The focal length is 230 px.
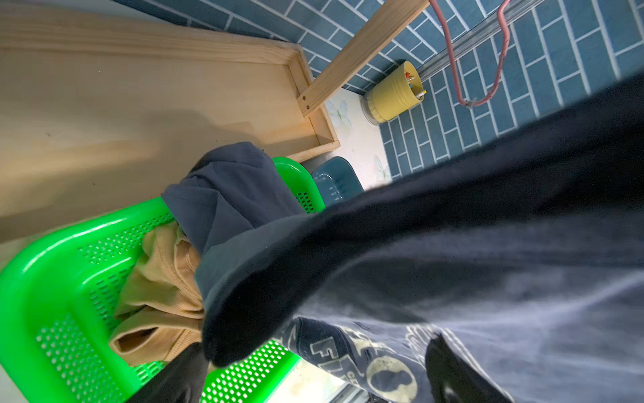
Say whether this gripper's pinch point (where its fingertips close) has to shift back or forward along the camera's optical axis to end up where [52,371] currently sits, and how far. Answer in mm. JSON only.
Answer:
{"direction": "forward", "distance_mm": 88}

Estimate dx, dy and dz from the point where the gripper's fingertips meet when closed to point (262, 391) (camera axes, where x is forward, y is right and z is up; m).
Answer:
(0.191, -0.066, -0.157)

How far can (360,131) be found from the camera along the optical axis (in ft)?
2.318

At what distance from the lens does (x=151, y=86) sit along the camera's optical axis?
0.346 meters

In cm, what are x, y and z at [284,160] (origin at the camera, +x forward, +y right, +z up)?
(36.7, -4.9, 8.5)

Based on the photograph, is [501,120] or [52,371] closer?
[52,371]

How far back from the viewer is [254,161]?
0.278 metres

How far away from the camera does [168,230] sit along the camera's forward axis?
0.277 m

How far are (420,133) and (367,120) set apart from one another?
0.194 meters

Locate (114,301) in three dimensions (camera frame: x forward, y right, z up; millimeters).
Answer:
(272, -242, -96)

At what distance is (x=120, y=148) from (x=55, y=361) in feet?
0.784

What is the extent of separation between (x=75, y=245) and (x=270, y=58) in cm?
46.4

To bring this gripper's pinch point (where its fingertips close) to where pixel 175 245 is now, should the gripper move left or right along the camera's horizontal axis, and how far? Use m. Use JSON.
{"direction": "left", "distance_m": 0.163}

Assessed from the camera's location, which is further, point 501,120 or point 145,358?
point 501,120

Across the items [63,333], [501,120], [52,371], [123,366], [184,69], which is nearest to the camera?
[52,371]

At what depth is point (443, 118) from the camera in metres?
0.717

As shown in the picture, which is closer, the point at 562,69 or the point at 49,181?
the point at 49,181

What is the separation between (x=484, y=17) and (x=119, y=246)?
2.954 ft

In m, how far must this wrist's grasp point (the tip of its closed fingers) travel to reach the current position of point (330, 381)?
0.458

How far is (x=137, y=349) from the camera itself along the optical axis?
0.252 meters

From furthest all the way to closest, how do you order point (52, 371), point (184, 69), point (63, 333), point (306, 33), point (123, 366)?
point (306, 33), point (184, 69), point (123, 366), point (63, 333), point (52, 371)

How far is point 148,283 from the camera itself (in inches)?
10.92

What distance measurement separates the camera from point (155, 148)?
336mm

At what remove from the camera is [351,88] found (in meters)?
0.723

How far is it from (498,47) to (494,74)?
0.059 metres

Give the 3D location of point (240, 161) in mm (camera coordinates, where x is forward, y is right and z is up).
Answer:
(273, -91, 62)

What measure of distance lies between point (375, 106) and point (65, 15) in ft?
2.217
